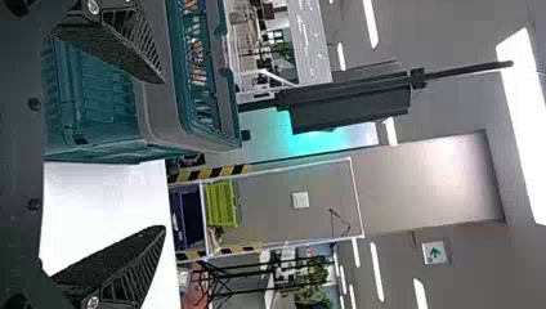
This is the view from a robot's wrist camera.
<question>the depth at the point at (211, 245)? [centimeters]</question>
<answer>Approximately 200.8 cm.</answer>
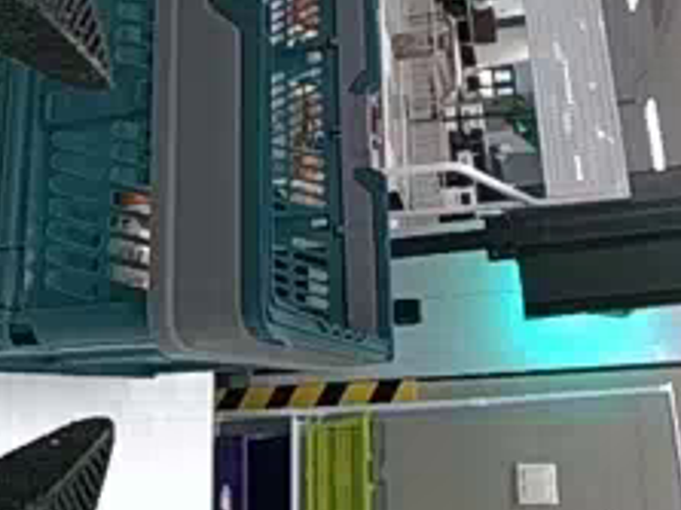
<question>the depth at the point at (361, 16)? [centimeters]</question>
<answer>Approximately 64.9 cm.</answer>
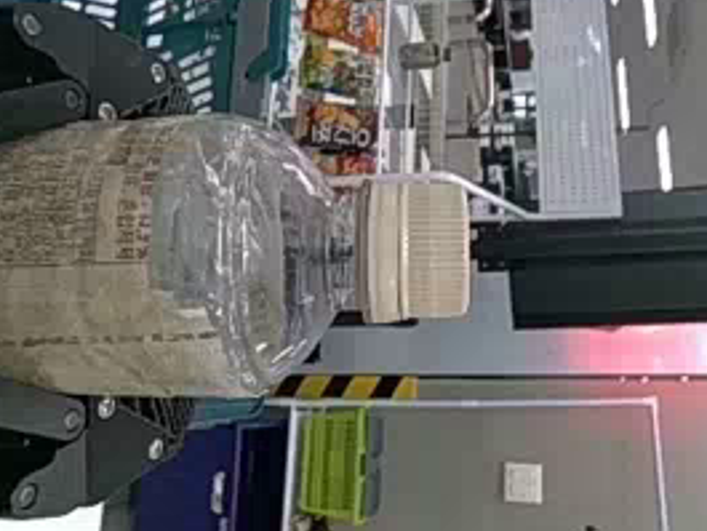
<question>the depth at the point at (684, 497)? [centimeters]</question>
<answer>Approximately 174.1 cm.</answer>
